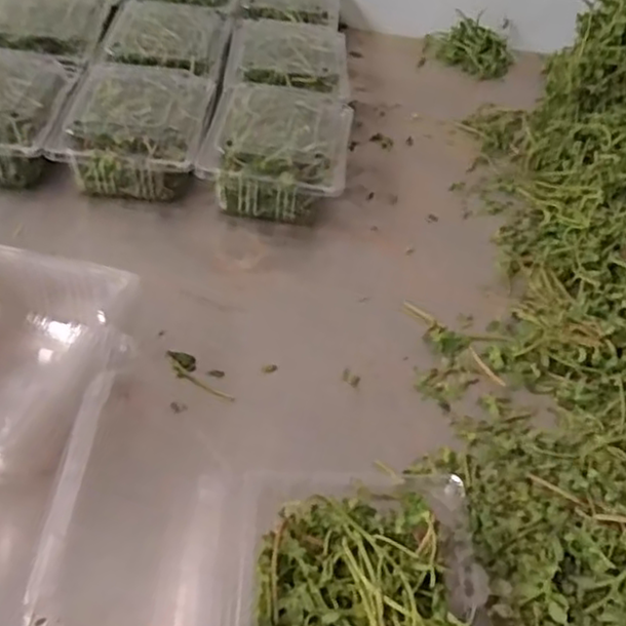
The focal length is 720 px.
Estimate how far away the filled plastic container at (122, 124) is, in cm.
60.0
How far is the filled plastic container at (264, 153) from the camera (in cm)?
59.4
